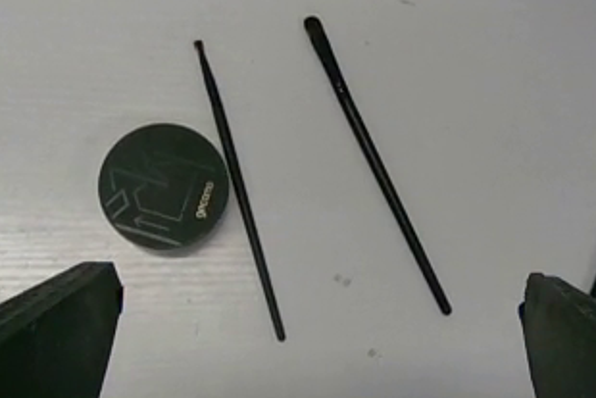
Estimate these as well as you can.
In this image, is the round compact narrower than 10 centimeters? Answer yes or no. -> yes
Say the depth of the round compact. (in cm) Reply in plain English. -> Roughly 36.2 centimeters.
